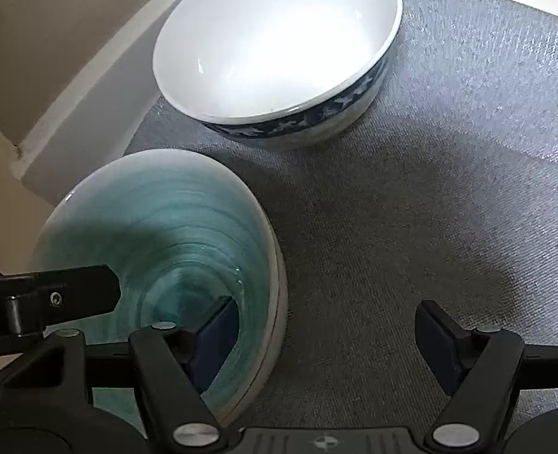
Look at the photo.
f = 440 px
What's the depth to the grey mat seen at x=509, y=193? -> 0.181 m
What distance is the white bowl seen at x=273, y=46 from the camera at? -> 0.228 m
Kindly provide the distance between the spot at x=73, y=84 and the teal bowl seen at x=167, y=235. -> 0.116 m
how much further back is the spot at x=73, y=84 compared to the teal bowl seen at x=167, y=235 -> 0.035 m
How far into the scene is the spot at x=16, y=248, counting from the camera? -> 0.263 m
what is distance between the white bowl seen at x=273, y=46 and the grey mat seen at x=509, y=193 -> 0.146 m
